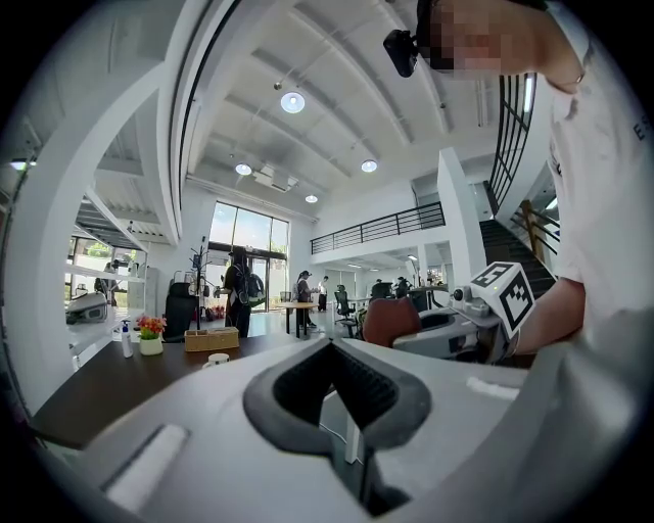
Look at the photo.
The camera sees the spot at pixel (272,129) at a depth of 155.2 in.
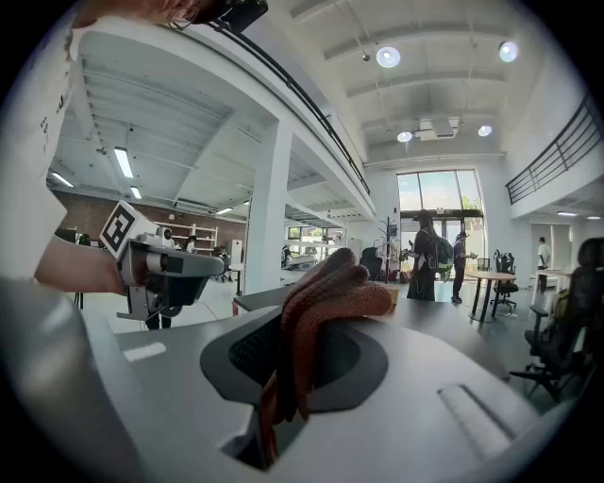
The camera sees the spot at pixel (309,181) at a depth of 124.1 in.
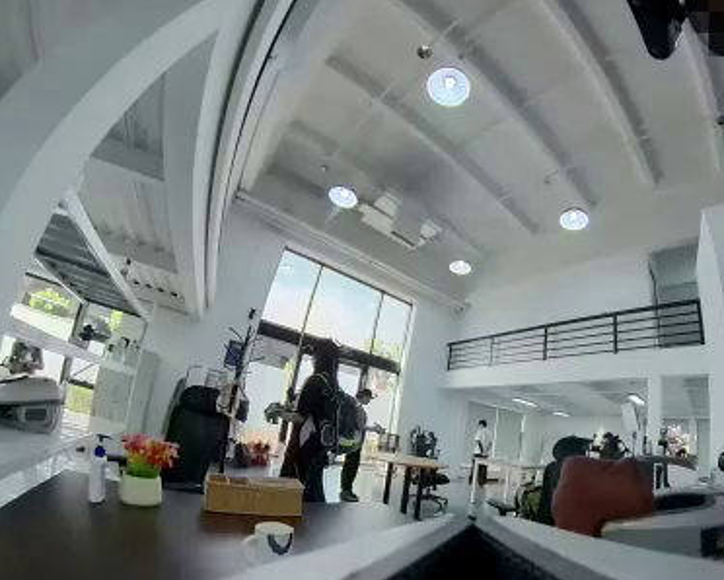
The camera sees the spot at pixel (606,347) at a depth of 155.1 in.
